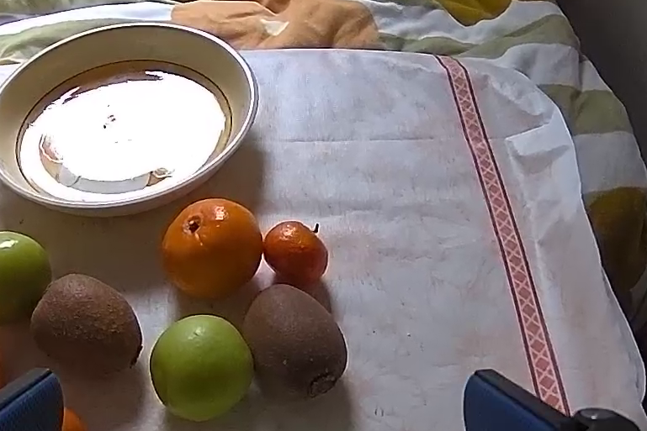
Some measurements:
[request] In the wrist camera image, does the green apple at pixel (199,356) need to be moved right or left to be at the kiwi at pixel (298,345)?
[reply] Right
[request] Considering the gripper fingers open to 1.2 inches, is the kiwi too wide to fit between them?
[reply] Yes
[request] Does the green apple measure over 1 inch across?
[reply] Yes
